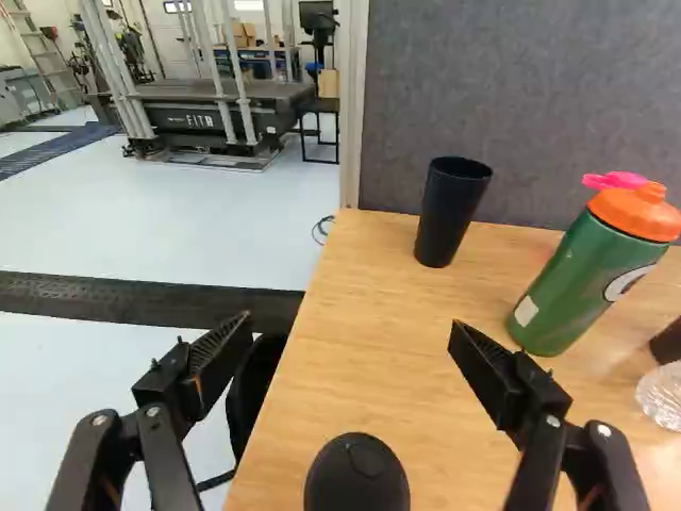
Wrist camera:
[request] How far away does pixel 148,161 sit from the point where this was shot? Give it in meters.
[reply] Pixel 148,161 sits about 2.709 meters away.
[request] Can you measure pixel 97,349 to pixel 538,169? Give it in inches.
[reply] Around 67.7 inches.
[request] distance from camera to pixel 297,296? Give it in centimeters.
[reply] Its depth is about 134.7 centimeters.
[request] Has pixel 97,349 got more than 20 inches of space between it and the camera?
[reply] Yes.
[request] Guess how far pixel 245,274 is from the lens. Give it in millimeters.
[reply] Estimated at 1477 millimeters.
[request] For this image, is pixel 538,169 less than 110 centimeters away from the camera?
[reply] Yes.
